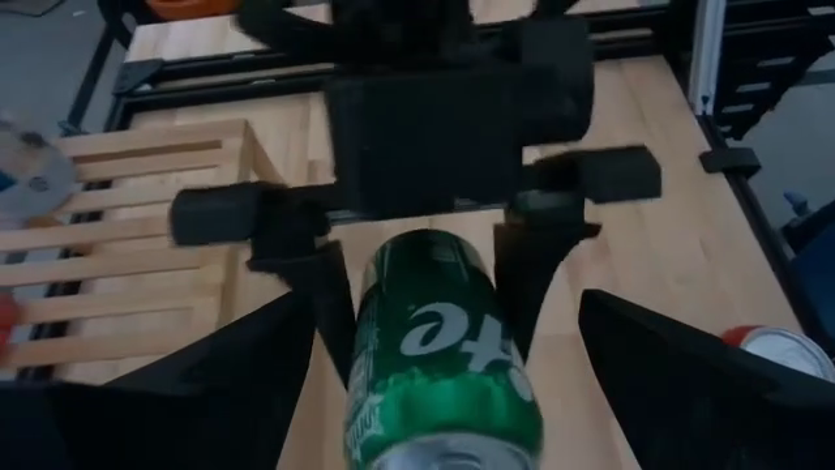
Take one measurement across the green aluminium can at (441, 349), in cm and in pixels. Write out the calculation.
Physical size: about 5.4 cm
Edge pixels: (355, 349), (516, 349)
Size in the image = 516 - 355 = 161 px
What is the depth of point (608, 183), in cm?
15.5
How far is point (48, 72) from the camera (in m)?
1.91
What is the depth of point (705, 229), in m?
0.44
